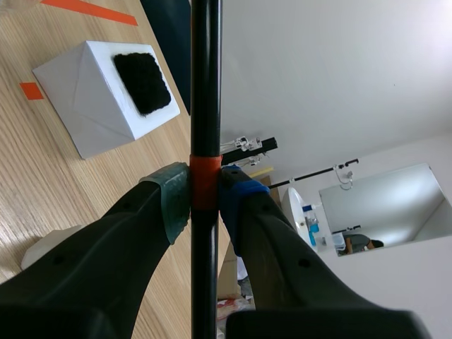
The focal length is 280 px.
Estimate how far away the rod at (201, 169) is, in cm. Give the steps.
Real span ≈ 1.2 cm
Opposite edges: (189, 169), (219, 169)
Apparent span = 219 - 189 = 30 px
Distance = focal length × real span / apparent span = 280 × 1.2 / 30 = 11.2 cm
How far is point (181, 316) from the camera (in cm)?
42.9
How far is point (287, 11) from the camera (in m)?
1.369
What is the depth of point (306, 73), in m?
1.677
